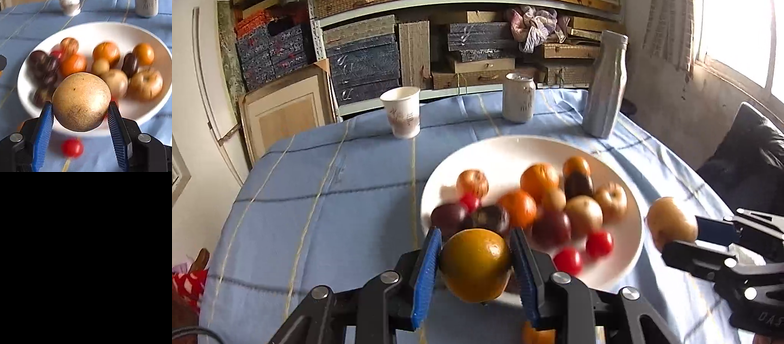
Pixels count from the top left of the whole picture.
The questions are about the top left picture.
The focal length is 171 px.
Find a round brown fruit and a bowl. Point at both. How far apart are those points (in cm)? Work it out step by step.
Round brown fruit: pixel (81, 101), depth ≈ 11.0 cm
Bowl: pixel (168, 73), depth ≈ 23.1 cm
Difference in the image plane ≈ 13.2 cm
Depth difference = 23.1 − 11.0 = 12.1 cm
Distance = √(difference in the image plane² + depth difference²) = √(13.2² + 12.1²) = 17.9 cm
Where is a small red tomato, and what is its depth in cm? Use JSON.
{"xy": [72, 148], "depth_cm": 18.4}
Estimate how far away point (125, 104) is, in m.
0.234
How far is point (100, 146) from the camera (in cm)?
20.0
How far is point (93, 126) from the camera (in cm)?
11.5
